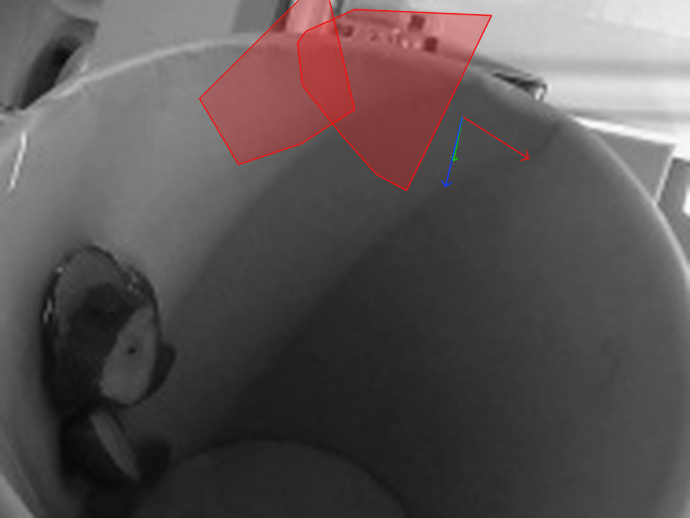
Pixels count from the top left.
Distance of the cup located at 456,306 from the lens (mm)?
About 122 millimeters
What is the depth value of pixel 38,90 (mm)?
About 1946 millimeters
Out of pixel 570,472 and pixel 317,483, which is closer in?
Pixel 570,472
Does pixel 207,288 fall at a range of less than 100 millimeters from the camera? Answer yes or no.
No
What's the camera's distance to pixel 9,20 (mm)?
About 1713 millimeters
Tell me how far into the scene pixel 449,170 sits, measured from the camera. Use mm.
About 110 millimeters
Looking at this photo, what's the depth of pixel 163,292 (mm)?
About 124 millimeters
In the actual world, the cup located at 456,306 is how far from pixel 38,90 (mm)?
About 2039 millimeters
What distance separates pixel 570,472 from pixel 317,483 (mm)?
About 72 millimeters
